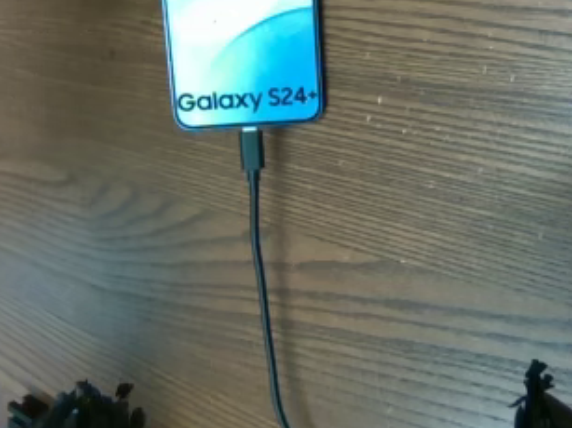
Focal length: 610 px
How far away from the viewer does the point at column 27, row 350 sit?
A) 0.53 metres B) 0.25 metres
A

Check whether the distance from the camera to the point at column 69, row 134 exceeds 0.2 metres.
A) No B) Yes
B

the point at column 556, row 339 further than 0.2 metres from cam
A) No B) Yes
B

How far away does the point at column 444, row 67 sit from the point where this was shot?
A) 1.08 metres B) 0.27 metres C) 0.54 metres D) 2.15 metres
B

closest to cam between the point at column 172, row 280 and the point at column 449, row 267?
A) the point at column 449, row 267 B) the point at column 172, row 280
A

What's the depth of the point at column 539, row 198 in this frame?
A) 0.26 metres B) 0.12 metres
A

